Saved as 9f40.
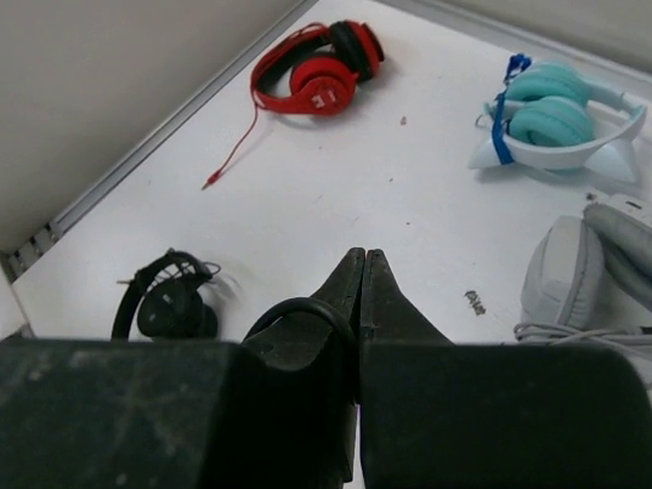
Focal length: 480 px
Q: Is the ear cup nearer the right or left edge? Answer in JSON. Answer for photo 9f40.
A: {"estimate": "right"}
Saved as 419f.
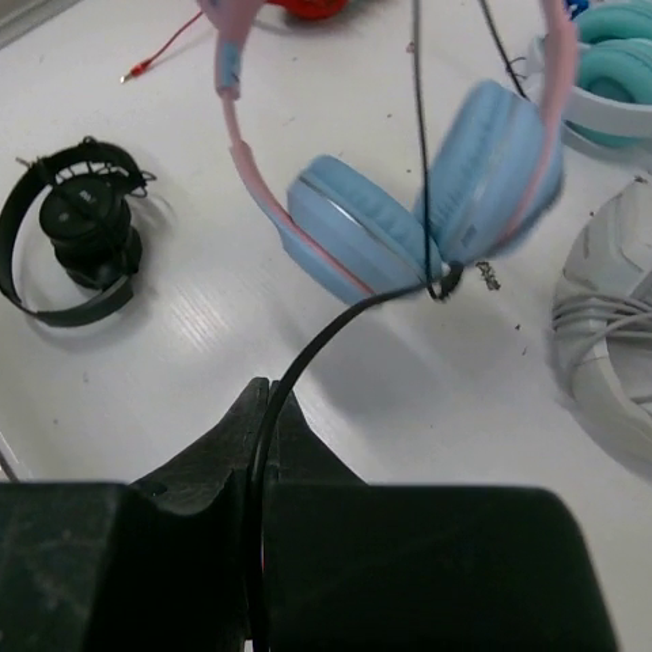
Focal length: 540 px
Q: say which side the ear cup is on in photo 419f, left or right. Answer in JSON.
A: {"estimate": "right"}
